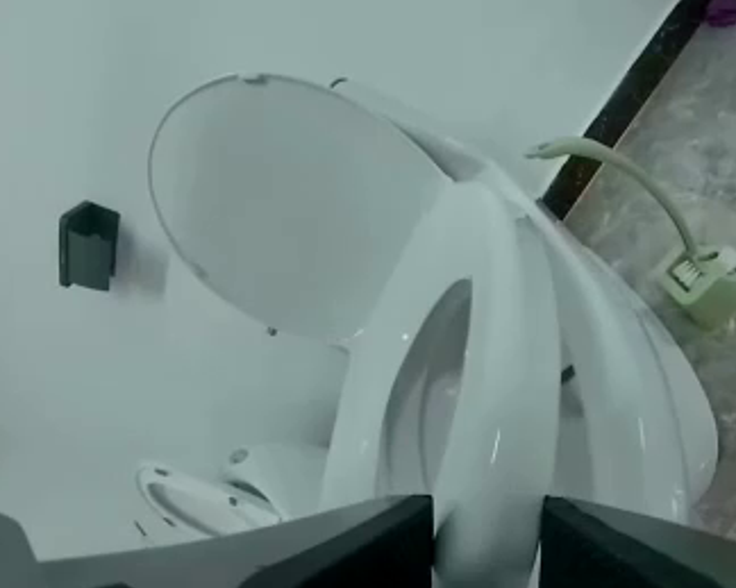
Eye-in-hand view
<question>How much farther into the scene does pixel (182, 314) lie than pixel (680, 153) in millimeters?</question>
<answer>435</answer>
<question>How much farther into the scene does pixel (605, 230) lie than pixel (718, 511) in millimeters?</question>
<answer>390</answer>
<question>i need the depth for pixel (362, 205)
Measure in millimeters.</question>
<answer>463</answer>
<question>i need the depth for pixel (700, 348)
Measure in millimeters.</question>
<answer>346</answer>
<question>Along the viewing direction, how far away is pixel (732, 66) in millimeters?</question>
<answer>385</answer>
